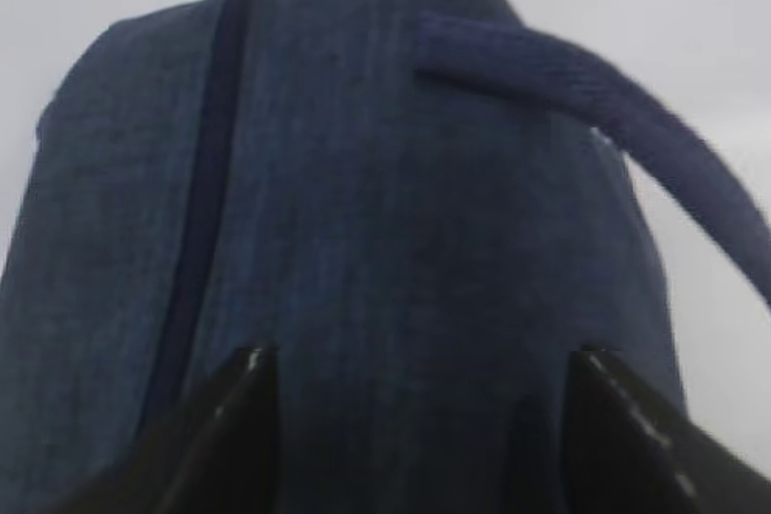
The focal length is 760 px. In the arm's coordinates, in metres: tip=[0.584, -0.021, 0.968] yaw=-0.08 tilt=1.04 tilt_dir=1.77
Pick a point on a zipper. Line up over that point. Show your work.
Zipper: pixel (222, 98)
Where the gripper would land: (424, 410)
Error right in the picture ≈ -0.032 m
Error up in the picture ≈ 0.060 m
Picture right, in the arm's axes = (cos(yaw), sin(yaw)) = (cos(-0.08), sin(-0.08)) = (0.997, -0.080)
Picture up, in the arm's axes = (-sin(yaw), cos(yaw)) = (0.080, 0.997)
Move = error right × picture right + error up × picture up = -0.032 × (0.997, -0.080) + 0.060 × (0.080, 0.997) = (-0.027, 0.062) m
New position = tip + move = (0.584, -0.021) + (-0.027, 0.062) = (0.557, 0.041) m
Distance to move = √((-0.027)² + 0.062²) = 0.068 m
Lined up already (within 0.02 m)? 0.068 ≥ 0.02, so no
